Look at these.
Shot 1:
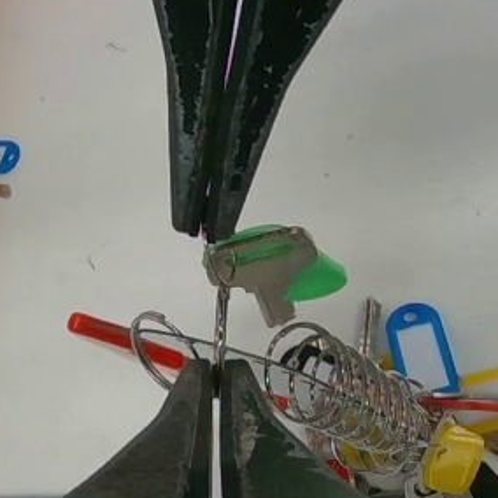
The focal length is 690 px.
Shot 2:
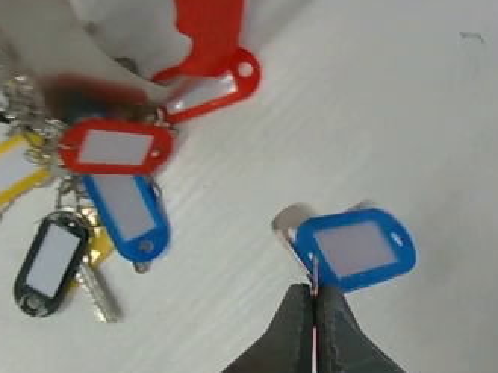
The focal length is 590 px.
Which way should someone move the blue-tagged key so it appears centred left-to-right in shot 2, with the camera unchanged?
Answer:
right
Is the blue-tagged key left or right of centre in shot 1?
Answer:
right
